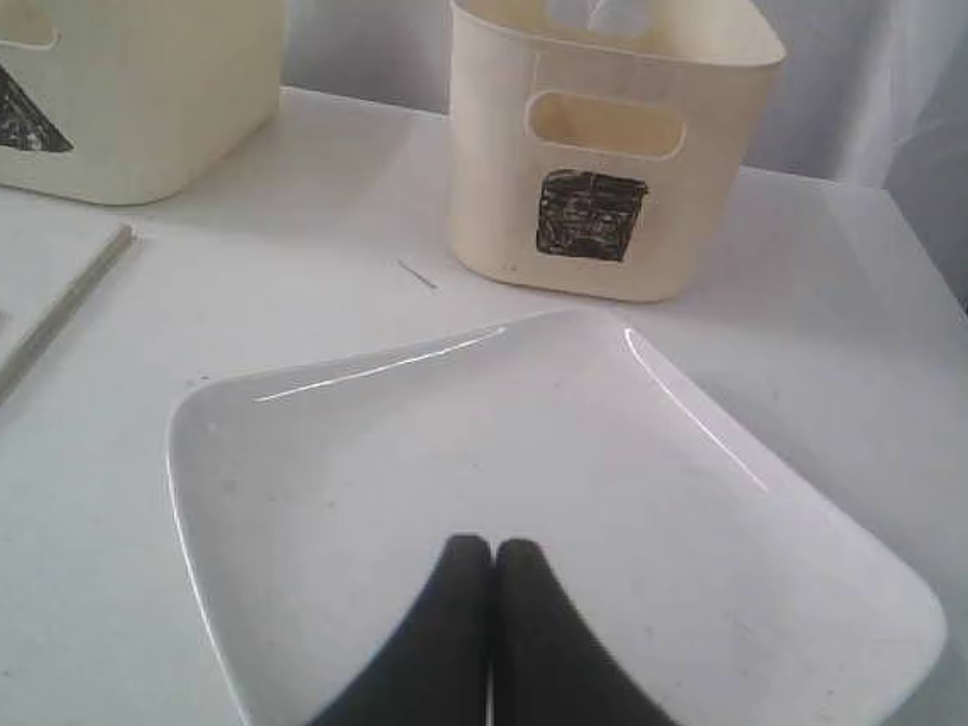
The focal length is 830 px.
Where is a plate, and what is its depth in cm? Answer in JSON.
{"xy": [545, 439], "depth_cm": 38.1}
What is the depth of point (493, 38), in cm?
36.2
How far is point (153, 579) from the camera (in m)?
0.30
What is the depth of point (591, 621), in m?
0.30
